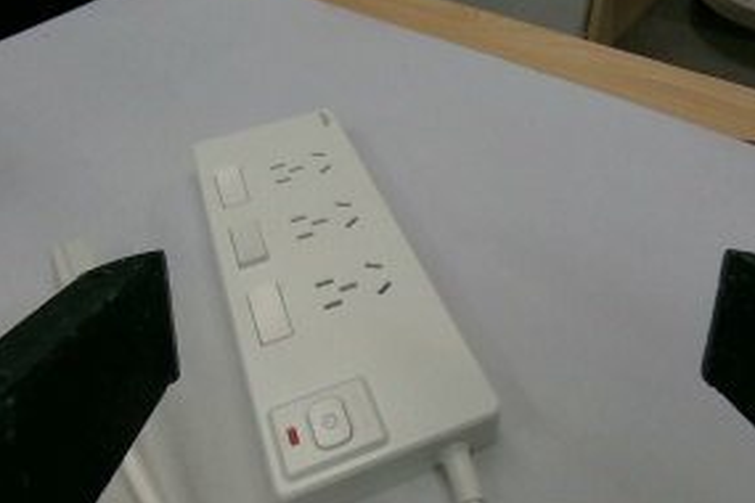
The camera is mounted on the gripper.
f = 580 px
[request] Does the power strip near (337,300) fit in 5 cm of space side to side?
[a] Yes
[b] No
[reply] b
